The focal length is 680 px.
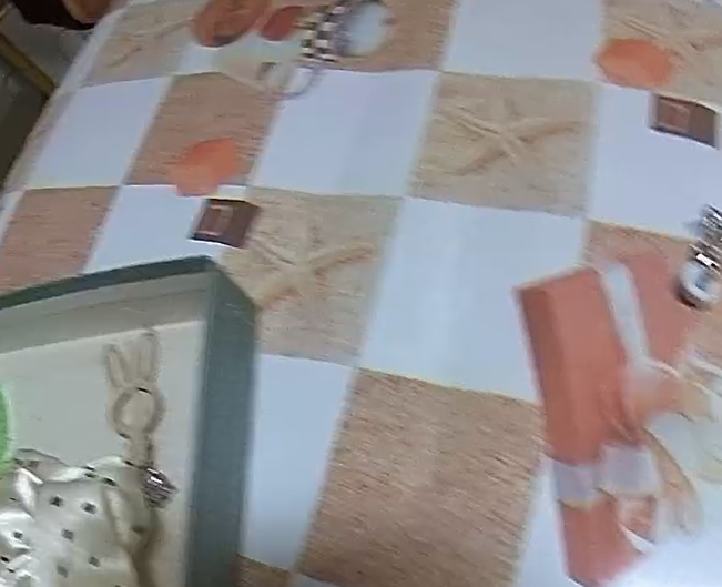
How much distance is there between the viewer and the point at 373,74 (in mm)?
278

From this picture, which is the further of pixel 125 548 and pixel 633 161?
pixel 633 161

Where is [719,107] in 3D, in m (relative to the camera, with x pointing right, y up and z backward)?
(0.136, 0.079, -0.230)

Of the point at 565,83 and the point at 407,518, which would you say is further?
the point at 565,83

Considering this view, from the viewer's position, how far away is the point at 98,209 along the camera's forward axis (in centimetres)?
28.4

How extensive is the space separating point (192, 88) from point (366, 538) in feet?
0.718

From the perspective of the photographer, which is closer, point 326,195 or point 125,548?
point 125,548

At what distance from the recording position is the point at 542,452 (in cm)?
18.8

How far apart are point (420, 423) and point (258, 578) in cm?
6.8

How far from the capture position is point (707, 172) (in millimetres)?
218

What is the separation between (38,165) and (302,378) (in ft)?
0.638

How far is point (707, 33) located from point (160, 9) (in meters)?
0.272

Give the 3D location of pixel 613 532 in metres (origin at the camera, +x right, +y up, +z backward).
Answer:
(0.072, -0.061, -0.172)

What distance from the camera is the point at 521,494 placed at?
18.4cm

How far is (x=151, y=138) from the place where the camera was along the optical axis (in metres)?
0.297

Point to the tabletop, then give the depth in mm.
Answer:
[494,265], 221 mm

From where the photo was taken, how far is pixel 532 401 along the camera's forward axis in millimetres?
196

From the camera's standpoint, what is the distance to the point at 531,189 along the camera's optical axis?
232mm
